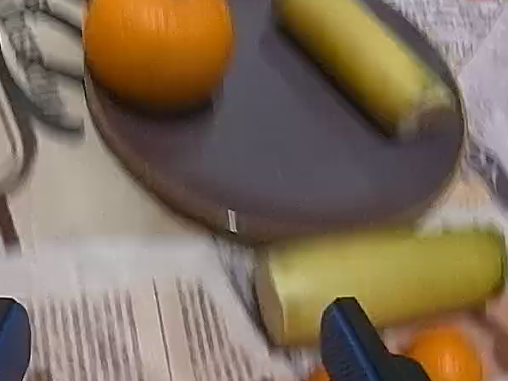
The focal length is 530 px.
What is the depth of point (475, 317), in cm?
19.7
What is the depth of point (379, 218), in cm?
20.8
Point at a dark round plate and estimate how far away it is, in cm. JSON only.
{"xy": [278, 157], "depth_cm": 23.3}
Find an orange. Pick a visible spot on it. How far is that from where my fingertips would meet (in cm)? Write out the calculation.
Where the fingertips would meet: pixel (177, 308), depth ≈ 13.1 cm
Orange: pixel (159, 26), depth ≈ 20.3 cm
Ahead = object depth - fingertip depth = 20.3 - 13.1 = 7.2 cm
Right of the fingertips ≈ -0.7 cm
Down from the fingertips ≈ -9.2 cm
Total distance = √(ahead² + right² + down²) = √(7.2² + (-0.7)² + (-9.2)²) = 11.7 cm
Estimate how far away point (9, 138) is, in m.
0.219
